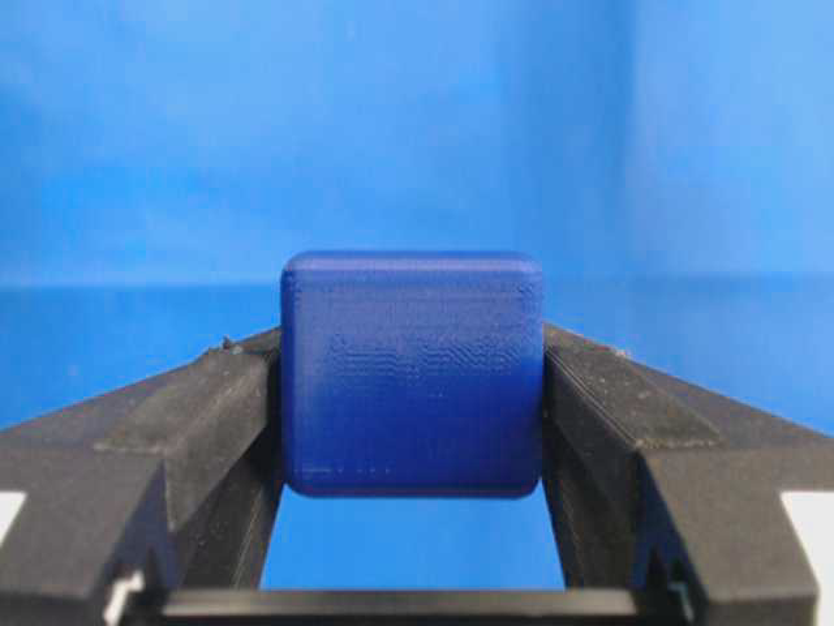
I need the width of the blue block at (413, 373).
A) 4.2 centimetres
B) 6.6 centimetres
A
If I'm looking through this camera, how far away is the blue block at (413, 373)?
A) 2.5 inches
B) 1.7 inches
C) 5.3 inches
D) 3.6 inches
C
